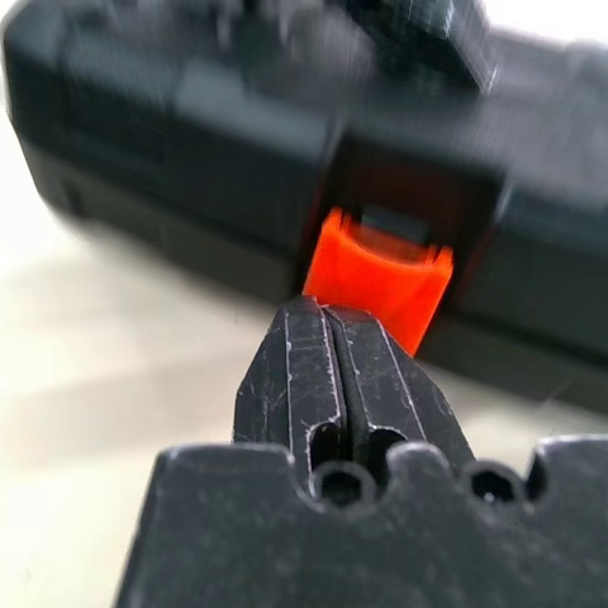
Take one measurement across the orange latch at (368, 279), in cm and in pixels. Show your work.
True span ≈ 2.9 cm
Edges: (312, 260), (439, 304)
Apparent span = √((439 - 312)² + (304 - 260)²) = 134 px
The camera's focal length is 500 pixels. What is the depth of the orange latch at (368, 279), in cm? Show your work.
Distance from the camera = focal length × true span / apparent span = 500 × 2.9 / 134 = 10.8 cm
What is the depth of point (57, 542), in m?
0.099
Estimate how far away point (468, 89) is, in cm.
12.4
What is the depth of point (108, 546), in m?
0.100
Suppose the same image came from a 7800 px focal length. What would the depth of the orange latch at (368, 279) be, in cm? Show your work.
Distance from the camera = focal length × true span / apparent span = 7800 × 2.9 / 134 = 168.8 cm
